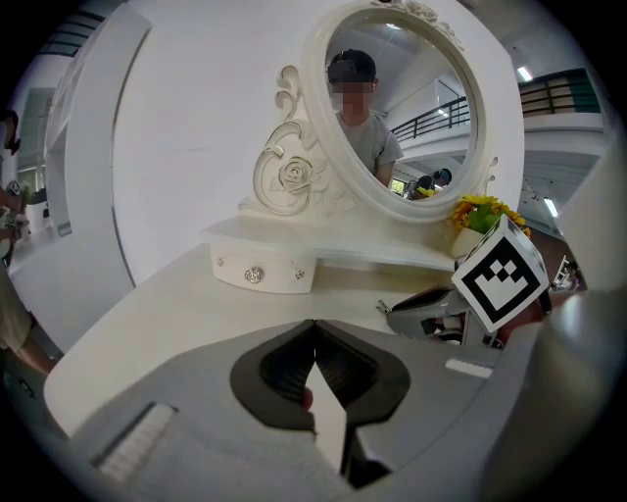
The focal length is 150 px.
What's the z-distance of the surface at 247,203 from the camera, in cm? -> I'd estimate 28.7 centimeters.
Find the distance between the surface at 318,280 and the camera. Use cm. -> Its depth is about 28.4 centimeters.
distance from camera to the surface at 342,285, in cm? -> 28.0 centimeters from the camera.
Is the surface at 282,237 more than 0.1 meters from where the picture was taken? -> Yes
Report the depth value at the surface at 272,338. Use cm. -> It's about 7.6 centimeters away.
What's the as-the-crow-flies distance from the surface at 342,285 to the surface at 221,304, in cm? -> Somewhere around 21.1 centimeters.
